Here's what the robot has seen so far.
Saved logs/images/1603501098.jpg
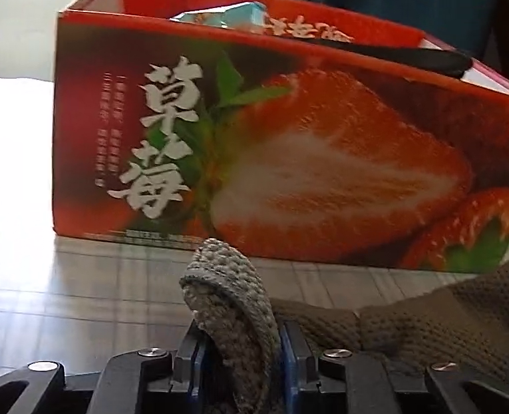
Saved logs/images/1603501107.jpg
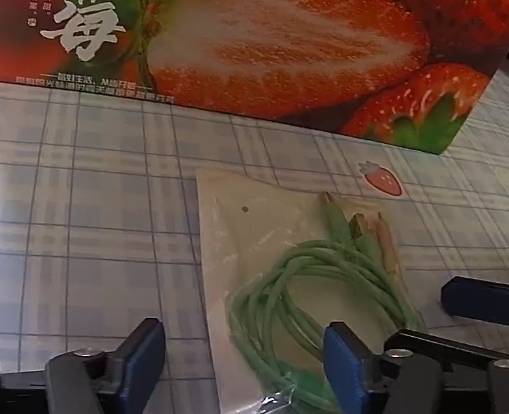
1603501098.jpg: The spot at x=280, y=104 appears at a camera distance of 10 inches.
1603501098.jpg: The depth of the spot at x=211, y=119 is 10 inches.
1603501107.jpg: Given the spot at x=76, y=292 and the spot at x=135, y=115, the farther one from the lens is the spot at x=135, y=115.
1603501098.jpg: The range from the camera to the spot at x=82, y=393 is 4 inches.
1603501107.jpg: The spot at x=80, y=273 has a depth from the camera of 7 inches.
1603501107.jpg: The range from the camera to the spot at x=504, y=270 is 11 inches.
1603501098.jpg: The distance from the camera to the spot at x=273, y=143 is 10 inches.
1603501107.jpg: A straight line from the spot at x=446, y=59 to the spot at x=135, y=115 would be 7 inches long.
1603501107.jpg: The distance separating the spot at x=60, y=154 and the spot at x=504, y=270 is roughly 10 inches.
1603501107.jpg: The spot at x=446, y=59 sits 11 inches from the camera.
